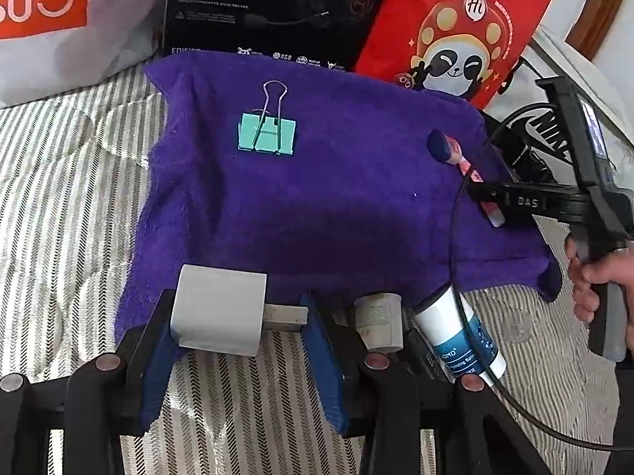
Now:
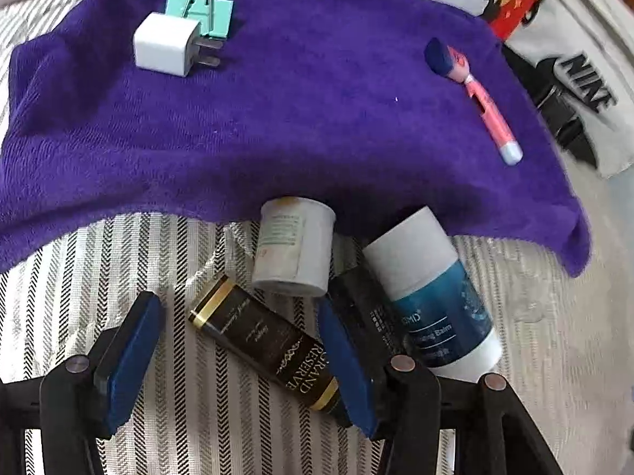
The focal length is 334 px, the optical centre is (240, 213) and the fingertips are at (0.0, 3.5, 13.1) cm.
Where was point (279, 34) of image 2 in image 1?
[324, 145]
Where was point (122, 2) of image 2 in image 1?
[201, 115]
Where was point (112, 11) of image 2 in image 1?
[200, 127]
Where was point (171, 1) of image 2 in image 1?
[245, 119]
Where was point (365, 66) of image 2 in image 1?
[385, 162]
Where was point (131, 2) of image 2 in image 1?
[207, 116]
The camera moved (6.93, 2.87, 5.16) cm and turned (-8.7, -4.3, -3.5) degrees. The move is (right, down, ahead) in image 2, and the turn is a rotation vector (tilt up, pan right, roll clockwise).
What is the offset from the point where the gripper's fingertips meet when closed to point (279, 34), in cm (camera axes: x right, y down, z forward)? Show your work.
In image 1: (324, 145)
Lens distortion: noticeable, but triangulation still works here
Corrected for the turn = (324, 145) rotated by (8.7, 4.3, 3.5) degrees = (361, 94)
Parallax in x = 361 − 279 = 82 px
Pixels from centre = 361 − 240 = 121 px
Depth = (focal length × move right − pixels from centre × move ahead) ÷ parallax = (334 × 6.93 − 121 × 5.16) ÷ 82 = (2314.62 − 624.36) ÷ 82 = 1690.26 ÷ 82 = 20.6 cm
Right of the camera ≈ 2.6 cm
Down from the camera ≈ -12.4 cm
From the fingertips = (right, down, depth) − fingertips = (2.6, -12.4, 20.6) − (0.0, 3.5, 13.1) = (2.6, -15.9, 7.5) cm
Would the fingertips close on that exact spot? no
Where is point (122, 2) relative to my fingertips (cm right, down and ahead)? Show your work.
In image 1: (201, 115)
Lens distortion: too large to triangulate
Estimated depth ≈ 17.0 cm
Right of the camera ≈ -7.5 cm
Down from the camera ≈ -13.3 cm
From the fingertips = (right, down, depth) − fingertips = (-7.5, -13.3, 17.0) − (0.0, 3.5, 13.1) = (-7.5, -16.8, 3.9) cm
Would the fingertips close on that exact spot? no
